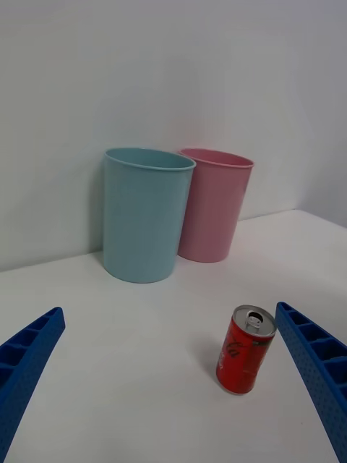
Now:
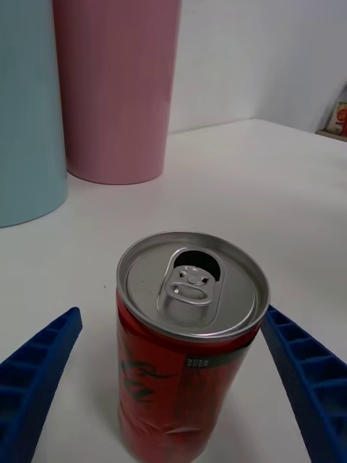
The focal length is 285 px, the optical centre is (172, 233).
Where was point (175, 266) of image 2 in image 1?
[249, 316]
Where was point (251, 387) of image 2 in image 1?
[272, 375]
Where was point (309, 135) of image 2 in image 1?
[339, 228]
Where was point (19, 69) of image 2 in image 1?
[174, 214]
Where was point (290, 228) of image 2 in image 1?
[307, 304]
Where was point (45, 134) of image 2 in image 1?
[175, 238]
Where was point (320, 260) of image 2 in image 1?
[321, 325]
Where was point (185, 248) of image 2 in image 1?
[252, 310]
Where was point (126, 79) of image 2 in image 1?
[217, 209]
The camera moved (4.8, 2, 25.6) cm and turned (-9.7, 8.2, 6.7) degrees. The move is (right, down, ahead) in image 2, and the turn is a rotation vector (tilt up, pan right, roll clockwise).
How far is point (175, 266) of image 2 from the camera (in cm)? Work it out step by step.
Match in image 1: (249, 316)
Lens distortion: small
Without the rotation = (249, 316) rotated by (9.7, -8.2, -6.7) degrees = (211, 258)
Disparity in x = 211 - 175 = 36 px
Pixels from centre = 211 - 172 = 39 px
Depth = (focal length * move right - pixels from centre * move ahead) / disparity = (285 * 4.8 - 39 * 25.6) / 36 = (1368 - 998.4) / 36 = 369.6 / 36 = 10.3 cm
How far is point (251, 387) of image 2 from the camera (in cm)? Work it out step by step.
Match in image 1: (272, 375)
Lens distortion: small
Without the rotation = (272, 375) rotated by (9.7, -8.2, -6.7) degrees = (235, 306)
Disparity in y = 306 - 387 = -81 px
Pixels from centre = 306 - 233 = 73 px
Depth = (focal length * move down - pixels from centre * move ahead) / disparity = (285 * 2 - 73 * 25.6) / (-81) = (570 - 1868.8) / (-81) = -1298.8 / (-81) = 16.0 cm
